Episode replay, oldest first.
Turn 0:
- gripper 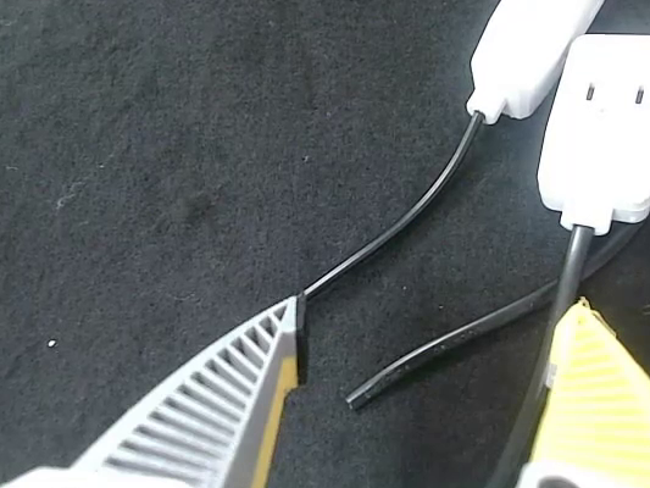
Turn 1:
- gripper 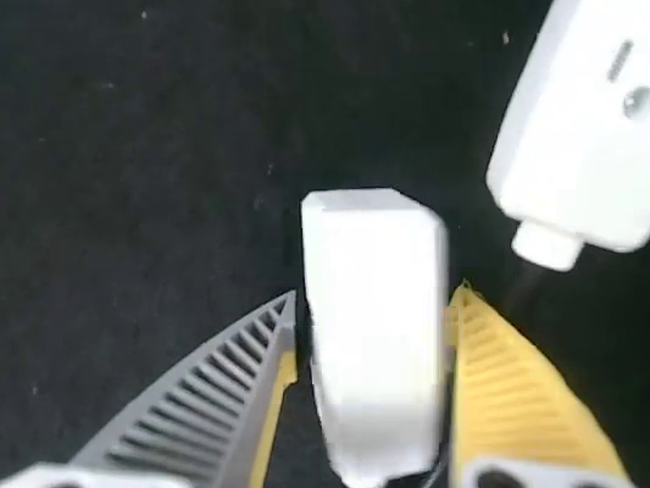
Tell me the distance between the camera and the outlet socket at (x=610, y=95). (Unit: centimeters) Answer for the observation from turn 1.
8.7
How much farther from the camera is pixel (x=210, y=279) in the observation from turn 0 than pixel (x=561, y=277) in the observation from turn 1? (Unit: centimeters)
6.3
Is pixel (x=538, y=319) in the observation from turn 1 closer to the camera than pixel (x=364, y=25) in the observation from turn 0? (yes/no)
Yes.
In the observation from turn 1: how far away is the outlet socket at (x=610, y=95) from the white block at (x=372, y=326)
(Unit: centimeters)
5.3
